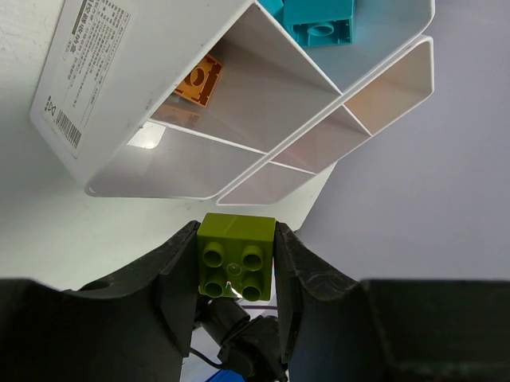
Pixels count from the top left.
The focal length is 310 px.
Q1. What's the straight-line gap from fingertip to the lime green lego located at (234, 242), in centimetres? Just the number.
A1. 2.5

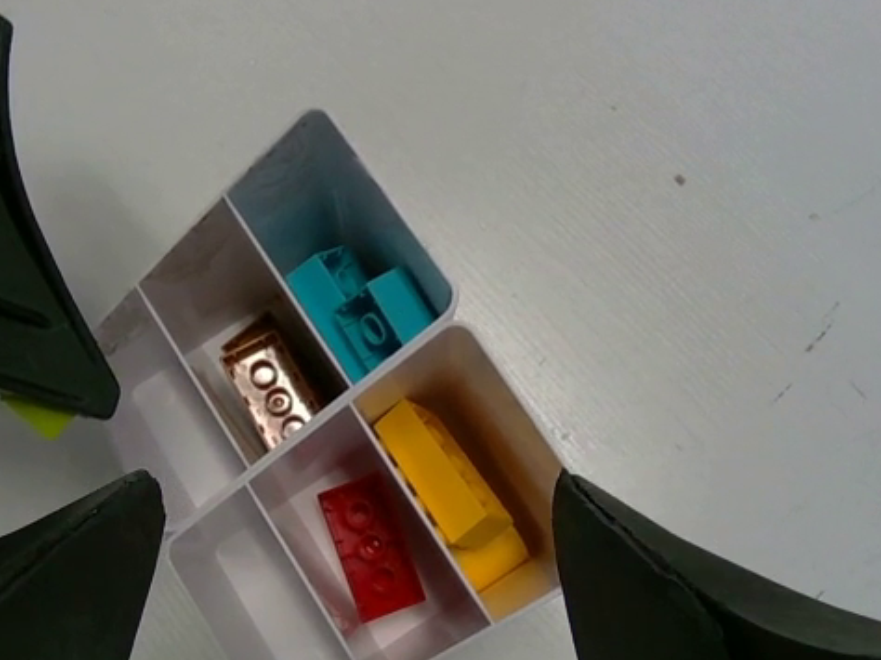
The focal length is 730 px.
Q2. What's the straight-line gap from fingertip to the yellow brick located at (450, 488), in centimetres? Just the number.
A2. 14.6

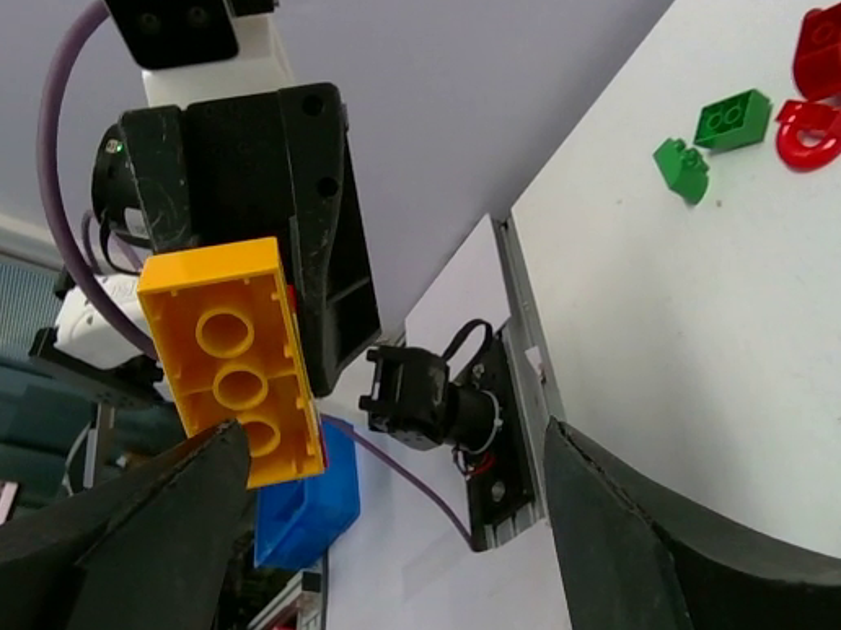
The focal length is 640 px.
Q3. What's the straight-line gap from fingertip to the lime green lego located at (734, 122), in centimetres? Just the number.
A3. 44.2

